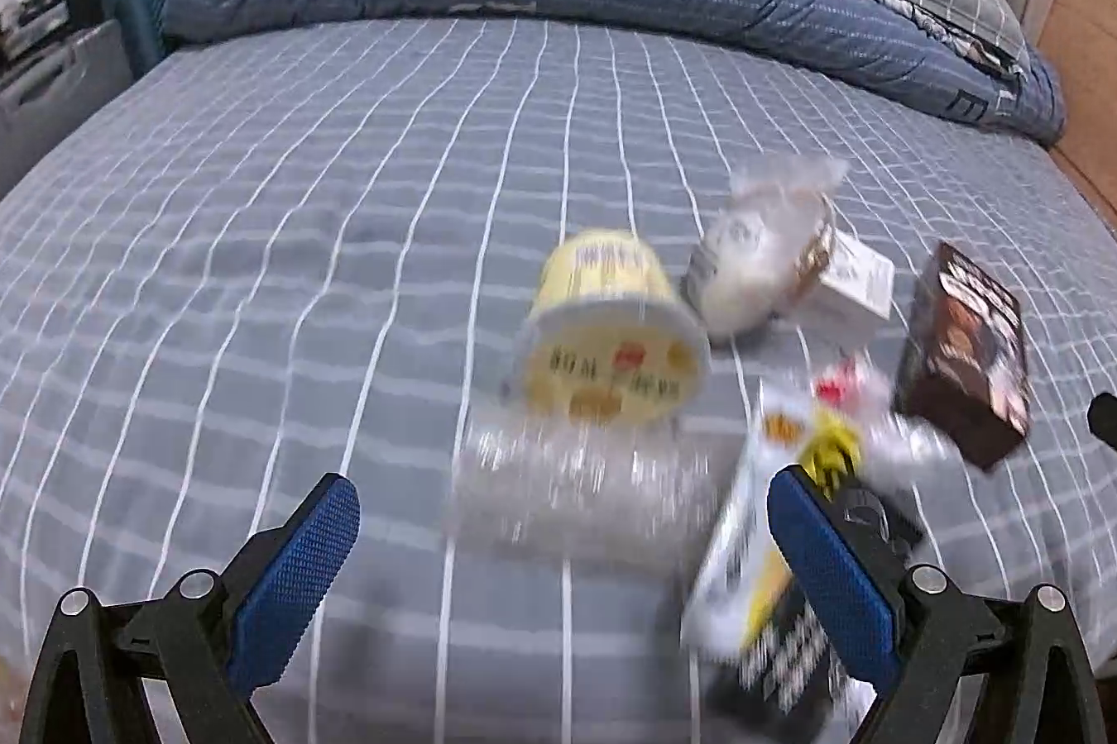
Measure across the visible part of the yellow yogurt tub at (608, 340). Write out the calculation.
Real size ≈ 7.2 cm
Opposite edges: (524, 322), (704, 331)
Size in the image = √((704 − 524)² + (331 − 322)²) = 180 px
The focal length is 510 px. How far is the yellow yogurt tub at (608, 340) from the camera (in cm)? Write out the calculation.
Distance from the camera = focal length × real size / size in the image = 510 × 7.2 / 180 = 20.4 cm
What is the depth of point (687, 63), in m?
0.655
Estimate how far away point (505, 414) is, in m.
0.208
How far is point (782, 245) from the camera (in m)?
0.246
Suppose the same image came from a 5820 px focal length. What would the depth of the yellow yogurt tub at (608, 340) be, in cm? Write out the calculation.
Distance from the camera = focal length × real size / size in the image = 5820 × 7.2 / 180 = 232.8 cm
